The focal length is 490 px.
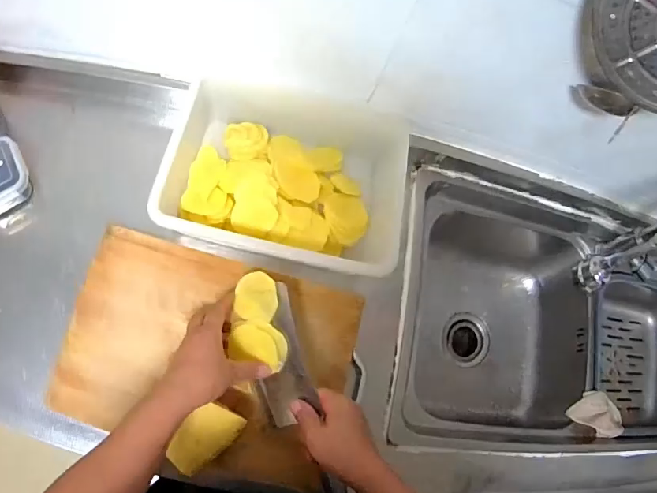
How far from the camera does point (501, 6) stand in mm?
476

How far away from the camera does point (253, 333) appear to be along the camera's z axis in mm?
556

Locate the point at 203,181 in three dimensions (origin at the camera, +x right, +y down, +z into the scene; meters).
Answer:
(-0.168, -0.088, 0.640)

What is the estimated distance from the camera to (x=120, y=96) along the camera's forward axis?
672 millimetres

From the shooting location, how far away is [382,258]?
624mm

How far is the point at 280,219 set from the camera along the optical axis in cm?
63.1

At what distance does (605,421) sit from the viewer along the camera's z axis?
0.725m

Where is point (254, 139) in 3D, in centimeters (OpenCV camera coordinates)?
(-10.4, -15.2, 67.6)

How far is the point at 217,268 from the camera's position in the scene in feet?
2.074

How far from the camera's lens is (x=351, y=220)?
676 mm

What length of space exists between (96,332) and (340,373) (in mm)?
310

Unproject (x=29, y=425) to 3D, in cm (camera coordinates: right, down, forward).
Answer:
(-36.7, 23.6, 50.2)

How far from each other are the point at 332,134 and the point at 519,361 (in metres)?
0.582

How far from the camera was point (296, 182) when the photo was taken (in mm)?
657

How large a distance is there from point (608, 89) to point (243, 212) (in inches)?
19.28

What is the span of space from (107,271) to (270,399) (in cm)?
25.5

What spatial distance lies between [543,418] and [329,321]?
0.550 m

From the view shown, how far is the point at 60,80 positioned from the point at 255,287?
1.515ft
